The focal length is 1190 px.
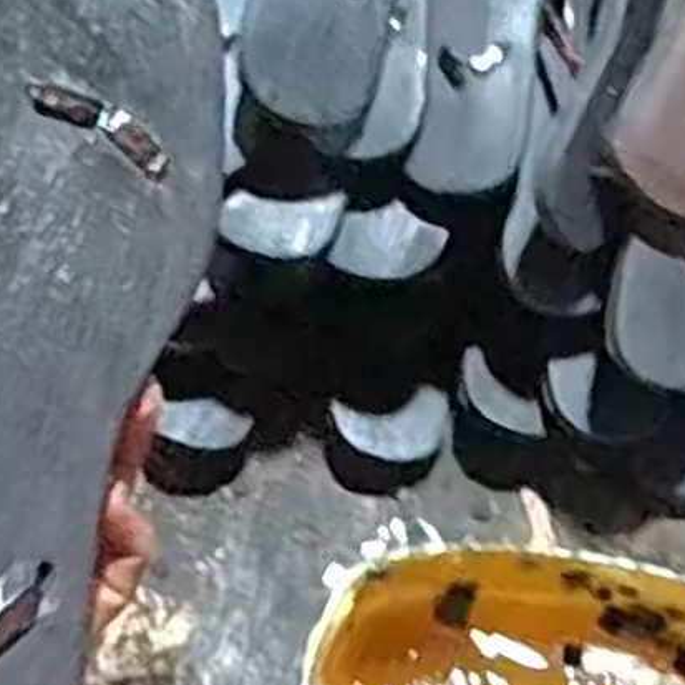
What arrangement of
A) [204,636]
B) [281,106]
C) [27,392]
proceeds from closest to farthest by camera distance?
[27,392] < [281,106] < [204,636]

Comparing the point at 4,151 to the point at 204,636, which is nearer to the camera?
the point at 4,151

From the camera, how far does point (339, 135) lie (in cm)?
58.2

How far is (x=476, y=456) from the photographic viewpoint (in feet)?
2.253

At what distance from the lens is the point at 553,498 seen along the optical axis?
675mm

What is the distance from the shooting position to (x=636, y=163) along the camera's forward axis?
55.5 centimetres

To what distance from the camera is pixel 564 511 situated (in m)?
0.672

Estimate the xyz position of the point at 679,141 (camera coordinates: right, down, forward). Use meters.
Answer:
(0.160, -0.095, 0.559)

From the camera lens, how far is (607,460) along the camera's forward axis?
667mm

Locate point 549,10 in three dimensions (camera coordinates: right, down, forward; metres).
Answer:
(0.110, -0.177, 0.631)

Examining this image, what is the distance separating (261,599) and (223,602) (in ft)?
0.069

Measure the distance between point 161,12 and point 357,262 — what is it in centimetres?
25.0

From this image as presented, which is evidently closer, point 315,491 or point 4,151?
point 4,151

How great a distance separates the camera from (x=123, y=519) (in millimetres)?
343

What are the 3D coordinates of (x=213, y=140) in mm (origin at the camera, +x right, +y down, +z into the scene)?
(-39, -61, 363)

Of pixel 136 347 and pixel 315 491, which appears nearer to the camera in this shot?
pixel 136 347

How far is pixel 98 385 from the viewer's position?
327 millimetres

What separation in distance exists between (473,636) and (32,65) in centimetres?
38.0

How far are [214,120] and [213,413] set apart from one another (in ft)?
1.060

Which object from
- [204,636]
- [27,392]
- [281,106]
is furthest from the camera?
[204,636]

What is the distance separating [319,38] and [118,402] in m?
0.286

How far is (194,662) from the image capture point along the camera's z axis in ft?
2.109

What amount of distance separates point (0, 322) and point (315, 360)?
14.30 inches
